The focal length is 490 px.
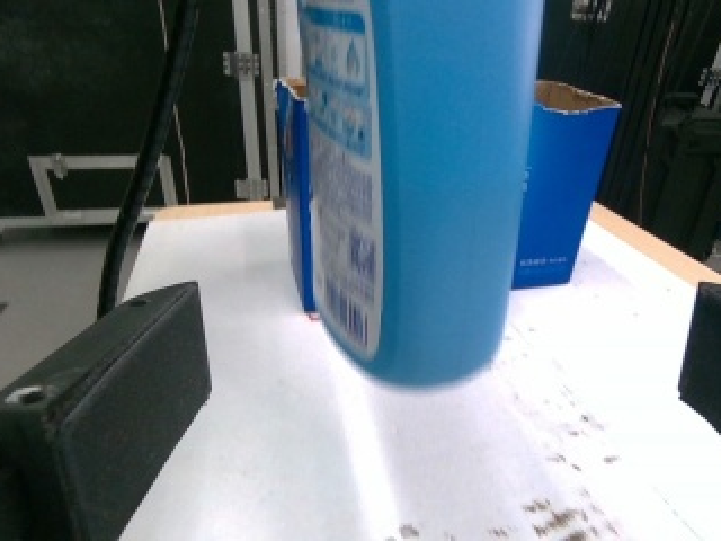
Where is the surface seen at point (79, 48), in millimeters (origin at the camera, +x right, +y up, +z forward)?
(-863, 687, 1571)

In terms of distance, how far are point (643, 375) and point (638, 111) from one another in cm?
168.3

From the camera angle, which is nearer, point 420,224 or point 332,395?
point 420,224

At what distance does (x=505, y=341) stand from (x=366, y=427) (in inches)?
5.30

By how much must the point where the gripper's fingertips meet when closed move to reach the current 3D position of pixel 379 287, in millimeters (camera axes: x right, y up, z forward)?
(-12, 4, 14)

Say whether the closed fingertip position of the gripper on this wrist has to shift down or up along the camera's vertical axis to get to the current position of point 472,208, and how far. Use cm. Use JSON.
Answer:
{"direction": "up", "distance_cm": 2.3}

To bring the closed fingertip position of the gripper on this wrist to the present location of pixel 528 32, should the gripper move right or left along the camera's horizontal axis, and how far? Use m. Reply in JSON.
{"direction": "right", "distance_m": 0.018}

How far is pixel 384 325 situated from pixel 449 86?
0.201 ft

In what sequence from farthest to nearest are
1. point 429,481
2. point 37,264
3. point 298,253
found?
point 37,264 → point 298,253 → point 429,481

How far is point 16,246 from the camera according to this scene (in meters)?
1.925

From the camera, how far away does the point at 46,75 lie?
160.3 cm

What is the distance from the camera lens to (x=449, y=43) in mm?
96

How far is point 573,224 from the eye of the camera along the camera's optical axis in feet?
1.333

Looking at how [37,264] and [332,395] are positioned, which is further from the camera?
[37,264]

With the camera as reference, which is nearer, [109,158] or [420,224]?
[420,224]

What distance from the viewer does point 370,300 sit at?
0.129m

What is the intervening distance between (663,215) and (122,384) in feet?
6.465

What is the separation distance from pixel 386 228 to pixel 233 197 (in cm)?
182.7

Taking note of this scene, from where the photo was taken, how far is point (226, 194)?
185.5cm

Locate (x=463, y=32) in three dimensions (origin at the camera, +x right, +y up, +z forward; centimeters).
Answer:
(2.0, 4.7, 9.5)

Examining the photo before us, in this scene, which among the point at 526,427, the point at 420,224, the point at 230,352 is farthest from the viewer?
the point at 230,352

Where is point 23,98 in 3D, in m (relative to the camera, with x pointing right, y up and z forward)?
(-1.068, 0.549, 1.631)

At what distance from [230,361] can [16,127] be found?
69.61 inches

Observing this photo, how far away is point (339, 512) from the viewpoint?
0.785 ft

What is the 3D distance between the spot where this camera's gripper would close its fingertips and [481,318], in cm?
2.6

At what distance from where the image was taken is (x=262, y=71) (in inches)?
65.22

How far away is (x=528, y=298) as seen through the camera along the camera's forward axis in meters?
0.415
